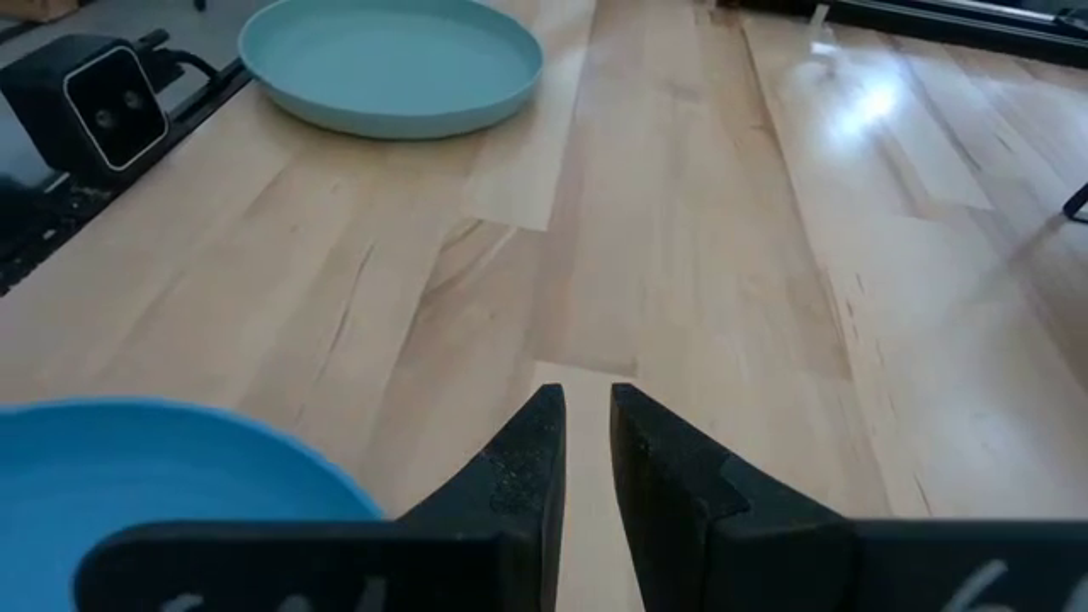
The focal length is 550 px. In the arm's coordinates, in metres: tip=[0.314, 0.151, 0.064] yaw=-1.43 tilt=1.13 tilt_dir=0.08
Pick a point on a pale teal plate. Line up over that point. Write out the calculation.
Pale teal plate: at (386, 68)
Where the gripper would land: (544, 555)
Gap right in the image ≈ -0.103 m
Gap up in the image ≈ 0.297 m
Image right, in the arm's axes = (cos(yaw), sin(yaw)) = (cos(-1.43), sin(-1.43)) = (0.140, -0.990)
Image up, in the arm's axes = (-sin(yaw), cos(yaw)) = (0.990, 0.140)
Move = gap right × image right + gap up × image up = -0.103 × (0.140, -0.990) + 0.297 × (0.990, 0.140) = (0.280, 0.144) m
Target = tip + move = (0.314, 0.151) + (0.280, 0.144) = (0.594, 0.295) m
Length of the move = √(0.280² + 0.144²) = 0.315 m
Lined up already (within 0.02 m)? 0.315 ≥ 0.02, so no
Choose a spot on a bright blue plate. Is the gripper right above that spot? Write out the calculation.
Bright blue plate: at (114, 464)
Where the gripper would land: (544, 555)
Gap right in the image ≈ -0.123 m
Gap up in the image ≈ 0.013 m
Image right, in the arm's axes = (cos(yaw), sin(yaw)) = (cos(-1.43), sin(-1.43)) = (0.140, -0.990)
Image up, in the arm's axes = (-sin(yaw), cos(yaw)) = (0.990, 0.140)
Move = gap right × image right + gap up × image up = -0.123 × (0.140, -0.990) + 0.013 × (0.990, 0.140) = (-0.004, 0.124) m
Target = tip + move = (0.314, 0.151) + (-0.004, 0.124) = (0.310, 0.275) m
Length of the move = √((-0.004)² + 0.124²) = 0.124 m
Lined up (within 0.02 m)? 0.124 ≥ 0.02, so no
